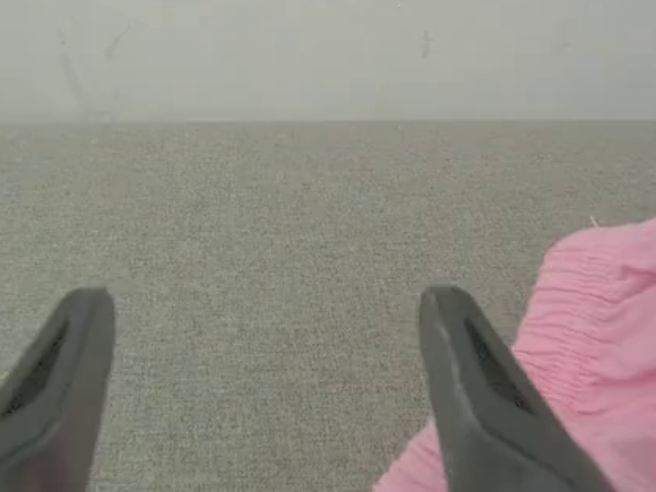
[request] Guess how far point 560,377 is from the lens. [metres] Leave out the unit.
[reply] 0.198
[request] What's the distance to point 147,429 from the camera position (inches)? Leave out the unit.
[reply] 9.0
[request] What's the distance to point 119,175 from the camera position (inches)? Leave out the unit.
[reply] 14.5
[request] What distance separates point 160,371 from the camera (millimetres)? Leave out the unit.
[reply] 248
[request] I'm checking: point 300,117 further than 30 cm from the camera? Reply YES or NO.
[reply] YES.
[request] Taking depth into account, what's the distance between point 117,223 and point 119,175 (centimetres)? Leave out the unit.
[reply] 5.0
